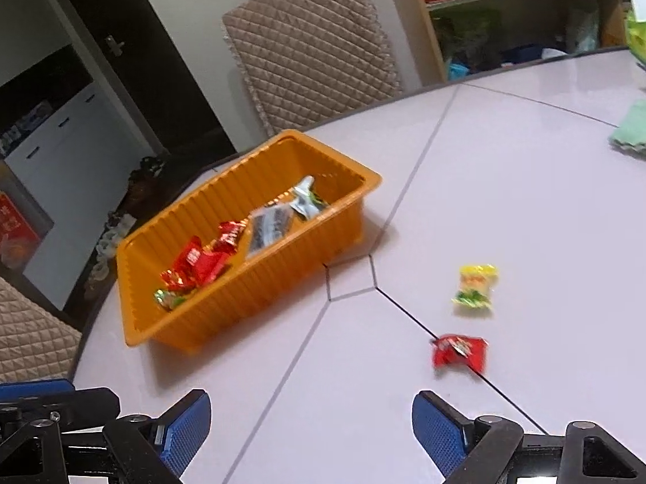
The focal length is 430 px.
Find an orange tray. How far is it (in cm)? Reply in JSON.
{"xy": [289, 266], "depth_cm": 39.5}
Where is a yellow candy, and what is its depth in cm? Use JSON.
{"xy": [475, 287], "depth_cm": 31.7}
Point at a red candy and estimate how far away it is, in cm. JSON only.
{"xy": [459, 351], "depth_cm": 28.3}
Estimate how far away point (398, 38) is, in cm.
122.0
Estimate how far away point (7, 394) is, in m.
0.186
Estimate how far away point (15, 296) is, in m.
0.864
